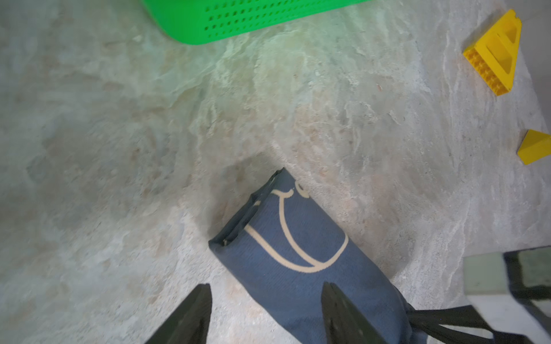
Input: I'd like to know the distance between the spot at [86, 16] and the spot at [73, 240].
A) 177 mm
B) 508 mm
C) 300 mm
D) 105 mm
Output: A
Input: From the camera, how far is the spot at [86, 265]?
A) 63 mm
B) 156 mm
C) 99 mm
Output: B
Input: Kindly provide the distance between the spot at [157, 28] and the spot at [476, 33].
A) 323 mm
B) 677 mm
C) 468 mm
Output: C
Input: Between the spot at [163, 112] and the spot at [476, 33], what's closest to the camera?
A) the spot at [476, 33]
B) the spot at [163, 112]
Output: B
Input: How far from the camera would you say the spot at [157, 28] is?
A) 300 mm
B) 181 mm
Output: B
